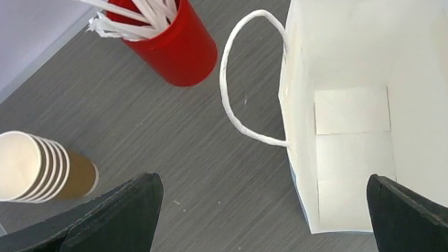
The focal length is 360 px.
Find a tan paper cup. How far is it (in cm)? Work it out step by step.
Location: (11, 162)
Edges: (12, 131), (12, 200)
Size in pixels = 200 − 131 = 69 px
Real size ≈ 8.6 cm
Depth = focal length × real size / size in pixels = 360 × 8.6 / 69 = 44.9 cm
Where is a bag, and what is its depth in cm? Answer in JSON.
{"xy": [378, 95], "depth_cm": 53.6}
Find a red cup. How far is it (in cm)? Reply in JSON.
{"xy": [182, 54], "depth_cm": 50.2}
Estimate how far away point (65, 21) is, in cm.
65.3
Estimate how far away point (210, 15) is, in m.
0.62
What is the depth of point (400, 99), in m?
0.51
